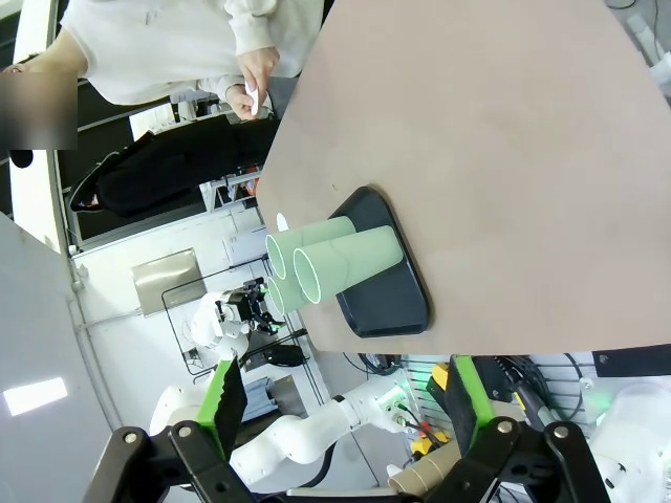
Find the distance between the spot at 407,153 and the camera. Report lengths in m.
0.513 metres.
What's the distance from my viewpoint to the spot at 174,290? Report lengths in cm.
407.9 centimetres.
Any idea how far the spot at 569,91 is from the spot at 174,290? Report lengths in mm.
4353 millimetres.
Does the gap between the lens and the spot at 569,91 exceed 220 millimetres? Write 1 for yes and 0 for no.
1
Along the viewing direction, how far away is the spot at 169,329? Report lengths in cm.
396.0 centimetres.
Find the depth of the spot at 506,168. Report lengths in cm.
37.3 centimetres.
